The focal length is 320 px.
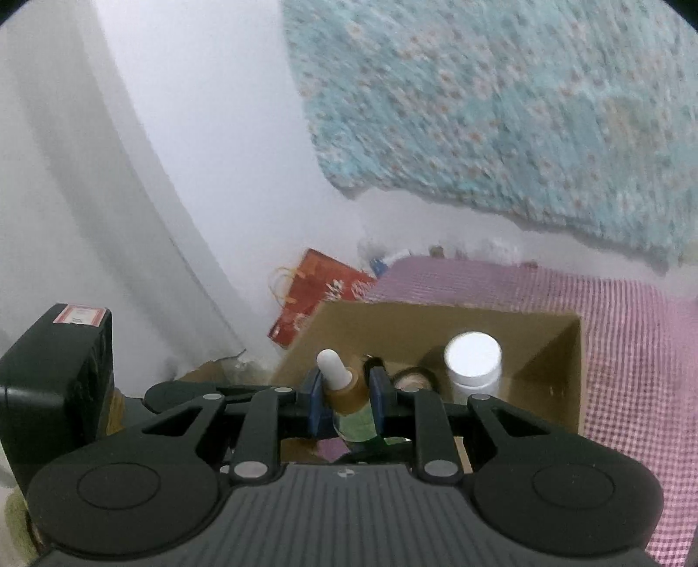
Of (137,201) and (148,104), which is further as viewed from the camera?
(137,201)

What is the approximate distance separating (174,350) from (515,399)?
3.749ft

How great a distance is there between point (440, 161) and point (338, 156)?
0.35 m

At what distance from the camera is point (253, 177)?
2.828ft

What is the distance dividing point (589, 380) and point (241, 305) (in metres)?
0.88

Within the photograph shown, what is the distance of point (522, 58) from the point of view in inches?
20.19

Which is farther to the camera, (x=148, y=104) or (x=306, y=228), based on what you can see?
(x=306, y=228)

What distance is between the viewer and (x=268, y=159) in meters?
0.89

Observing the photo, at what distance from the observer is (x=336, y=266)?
1.01 m

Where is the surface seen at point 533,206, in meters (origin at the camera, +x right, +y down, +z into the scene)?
(0.507, -0.242, 0.760)

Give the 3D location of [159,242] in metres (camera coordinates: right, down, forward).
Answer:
(-0.636, -0.181, 0.969)

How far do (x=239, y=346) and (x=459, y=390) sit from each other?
1.13 m

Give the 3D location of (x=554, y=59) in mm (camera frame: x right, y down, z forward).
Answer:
(463, -524, 467)

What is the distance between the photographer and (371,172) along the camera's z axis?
102.7 centimetres

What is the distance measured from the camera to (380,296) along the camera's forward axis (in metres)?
0.54

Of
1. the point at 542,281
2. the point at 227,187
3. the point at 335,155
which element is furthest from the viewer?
the point at 335,155

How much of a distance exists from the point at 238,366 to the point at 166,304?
388 millimetres

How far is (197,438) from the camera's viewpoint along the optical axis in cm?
6.4

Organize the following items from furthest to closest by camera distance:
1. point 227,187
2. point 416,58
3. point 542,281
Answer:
1. point 227,187
2. point 416,58
3. point 542,281

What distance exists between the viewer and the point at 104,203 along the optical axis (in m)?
0.80

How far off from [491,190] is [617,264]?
0.45 meters

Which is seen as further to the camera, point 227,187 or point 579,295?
point 227,187

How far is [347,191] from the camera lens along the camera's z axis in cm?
114.1
